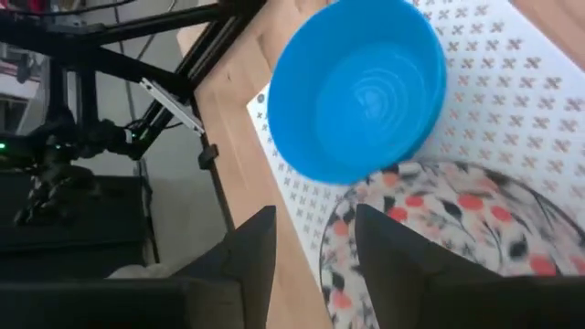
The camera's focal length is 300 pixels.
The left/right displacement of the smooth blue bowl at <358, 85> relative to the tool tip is 4.1 cm to the right.
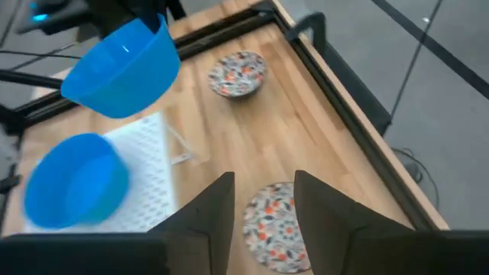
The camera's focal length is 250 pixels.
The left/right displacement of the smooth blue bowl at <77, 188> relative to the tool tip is 23.1 cm to the left.
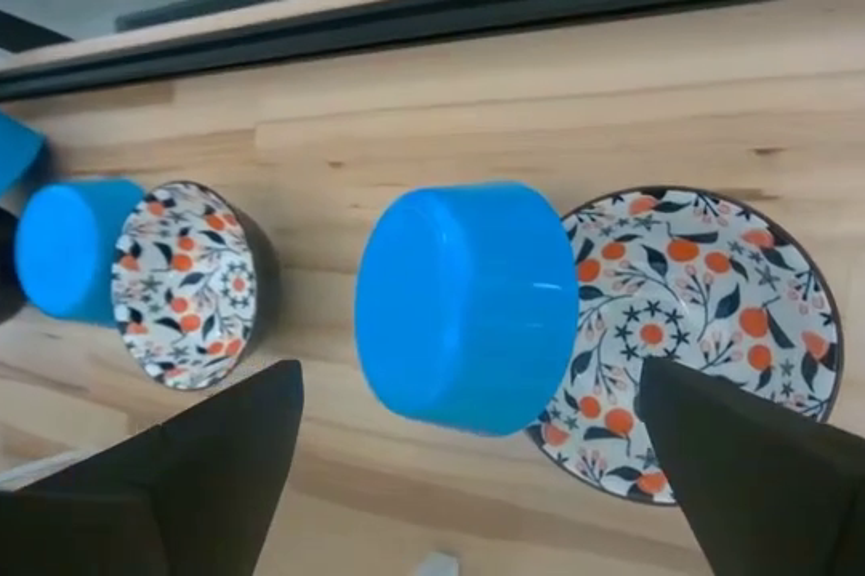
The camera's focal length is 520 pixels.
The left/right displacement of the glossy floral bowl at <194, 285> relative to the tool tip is 16.6 cm to the left.
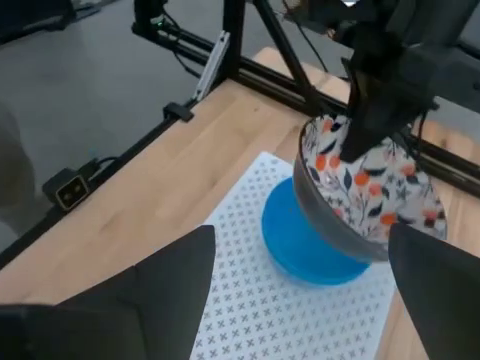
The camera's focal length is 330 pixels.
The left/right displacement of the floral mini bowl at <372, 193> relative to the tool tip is 7.3 cm to the right.
